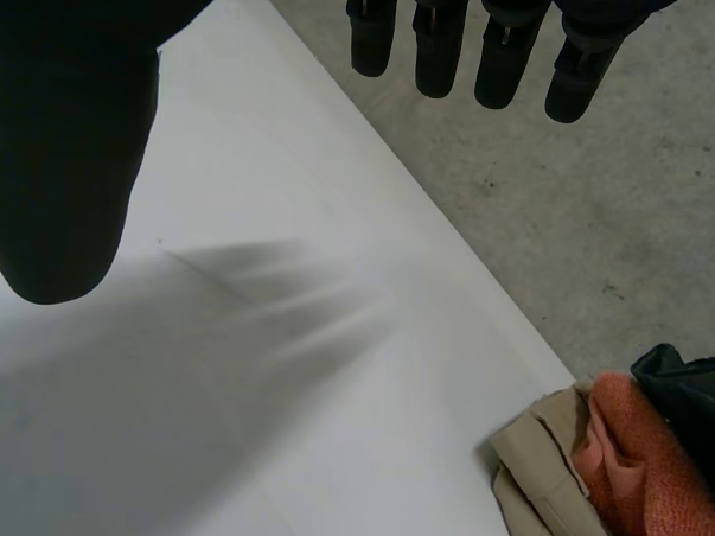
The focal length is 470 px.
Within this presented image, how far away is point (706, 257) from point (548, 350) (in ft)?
0.687

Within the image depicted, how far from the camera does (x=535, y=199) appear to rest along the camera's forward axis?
623mm

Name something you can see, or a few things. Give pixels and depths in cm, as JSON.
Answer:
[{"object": "dark garment", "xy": [697, 397], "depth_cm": 25.8}]

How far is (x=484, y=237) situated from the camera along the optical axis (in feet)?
2.156

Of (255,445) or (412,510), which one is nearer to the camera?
(255,445)

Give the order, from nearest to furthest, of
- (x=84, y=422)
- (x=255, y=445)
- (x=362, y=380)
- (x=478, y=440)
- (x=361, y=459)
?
(x=84, y=422) < (x=255, y=445) < (x=361, y=459) < (x=362, y=380) < (x=478, y=440)

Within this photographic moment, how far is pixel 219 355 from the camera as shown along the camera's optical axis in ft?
0.619

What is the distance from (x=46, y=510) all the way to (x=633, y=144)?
647 millimetres

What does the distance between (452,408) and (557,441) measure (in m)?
0.064

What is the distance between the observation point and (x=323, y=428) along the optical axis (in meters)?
0.205

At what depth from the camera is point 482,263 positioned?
0.644 m

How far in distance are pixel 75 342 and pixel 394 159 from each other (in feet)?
1.842

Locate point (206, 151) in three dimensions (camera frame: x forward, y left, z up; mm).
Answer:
(285, 93, 72)

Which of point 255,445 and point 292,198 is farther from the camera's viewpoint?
point 292,198

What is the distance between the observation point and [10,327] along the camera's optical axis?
0.134m

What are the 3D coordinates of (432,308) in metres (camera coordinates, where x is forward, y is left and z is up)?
(0.388, -0.062, -0.034)

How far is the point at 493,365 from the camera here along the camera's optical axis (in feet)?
1.348

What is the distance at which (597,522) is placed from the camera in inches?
9.50
